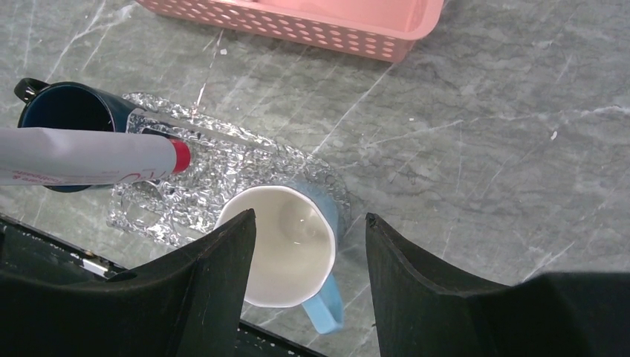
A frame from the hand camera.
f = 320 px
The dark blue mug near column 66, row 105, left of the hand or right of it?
left
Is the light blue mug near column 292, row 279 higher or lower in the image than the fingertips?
lower
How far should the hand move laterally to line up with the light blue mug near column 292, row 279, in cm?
1.6 to the left
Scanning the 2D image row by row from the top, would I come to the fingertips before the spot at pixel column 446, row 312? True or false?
true
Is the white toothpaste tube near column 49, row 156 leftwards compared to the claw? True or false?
true
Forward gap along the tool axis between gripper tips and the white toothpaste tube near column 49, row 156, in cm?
2.1
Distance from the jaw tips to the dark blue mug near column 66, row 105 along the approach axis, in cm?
14.6
